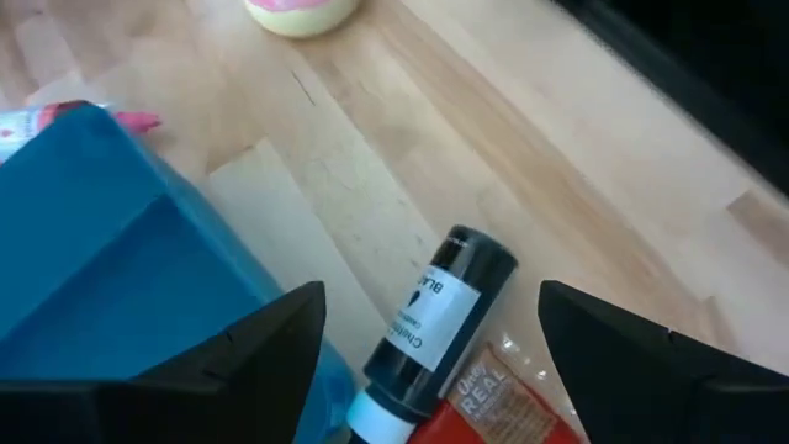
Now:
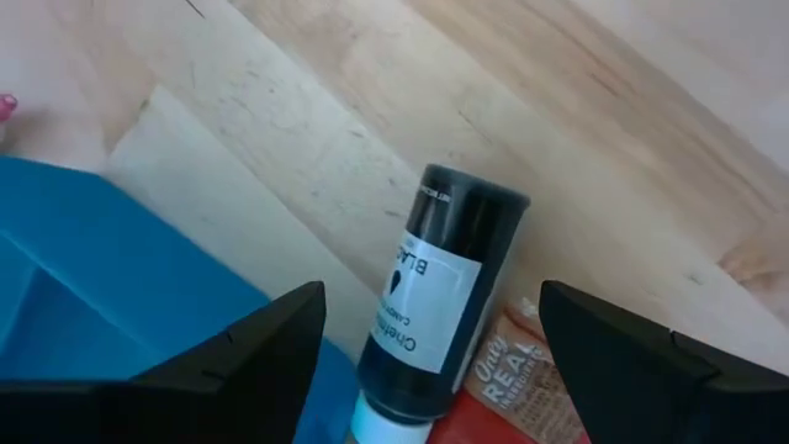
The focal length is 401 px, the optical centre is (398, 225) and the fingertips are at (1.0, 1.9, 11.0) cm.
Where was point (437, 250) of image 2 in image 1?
[451, 277]
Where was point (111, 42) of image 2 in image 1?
[240, 102]
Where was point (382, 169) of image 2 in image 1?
[414, 230]
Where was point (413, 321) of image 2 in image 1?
[423, 325]
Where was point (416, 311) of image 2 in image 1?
[427, 318]
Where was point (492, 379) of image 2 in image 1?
[470, 393]
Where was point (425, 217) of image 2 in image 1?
[446, 256]
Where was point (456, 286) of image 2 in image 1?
[460, 305]
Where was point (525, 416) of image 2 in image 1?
[491, 430]
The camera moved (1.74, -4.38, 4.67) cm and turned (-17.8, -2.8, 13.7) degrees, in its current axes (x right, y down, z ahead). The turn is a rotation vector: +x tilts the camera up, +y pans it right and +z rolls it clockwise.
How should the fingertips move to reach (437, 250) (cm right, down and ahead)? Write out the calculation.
In image 1: (451, 277)
Lens distortion: small
With the camera's turn undone = (451, 277) rotated by (17.8, 2.8, -13.7) degrees = (468, 136)
Parallax in y = 136 - 250 = -114 px
Pixels from centre = 136 - 225 = -89 px
Depth = (focal length * move down - pixels from centre * move ahead) / parallax = (401 * (-4.38) - (-89) * 4.67) / (-114) = (-1756.38 - (-415.63)) / (-114) = -1340.75 / (-114) = 11.8 cm
Right of the camera = (x - centre x) * depth / focal length = (437 - 398) * 11.8 / 401 = 1.1 cm
Down from the camera = (y - centre y) * depth / focal length = (250 - 225) * 11.8 / 401 = 0.7 cm
From the fingertips = (right, down, depth) - fingertips = (1.1, 0.7, 11.8) - (1.0, 1.9, 11.0) = (0.1, -1.2, 0.8) cm
If I closed now, would that point be between the fingertips? maybe
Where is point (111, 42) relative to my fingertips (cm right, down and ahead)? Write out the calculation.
In image 1: (240, 102)
Lens distortion: small
With the camera's turn undone = (240, 102) rotated by (17.8, 2.8, -13.7) degrees = (198, -1)
Parallax in x = 198 - 111 = 87 px
Pixels from centre = 198 - 398 = -200 px
Depth = (focal length * move right - pixels from centre * move ahead) / parallax = (401 * 1.74 - (-200) * 4.67) / 87 = (697.74 - (-934)) / 87 = 1631.74 / 87 = 18.8 cm
Right of the camera ~ -13.7 cm
Down from the camera ~ -8.7 cm
From the fingertips = (right, down, depth) - fingertips = (-13.7, -8.7, 18.8) - (1.0, 1.9, 11.0) = (-14.7, -10.6, 7.8) cm
If I closed now, would that point be between the fingertips? no
